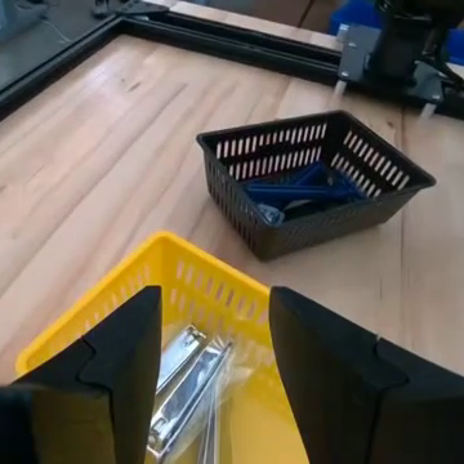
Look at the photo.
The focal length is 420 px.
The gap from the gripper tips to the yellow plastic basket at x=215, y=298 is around 0.135 metres.
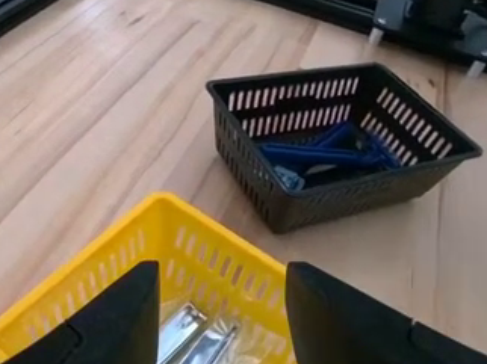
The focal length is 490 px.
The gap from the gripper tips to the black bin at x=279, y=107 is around 0.275 metres.
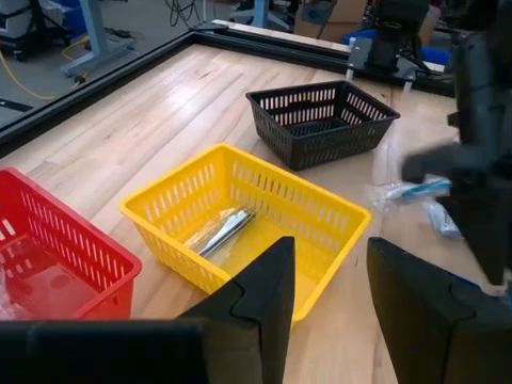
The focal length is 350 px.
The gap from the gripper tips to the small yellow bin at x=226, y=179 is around 0.230 metres.
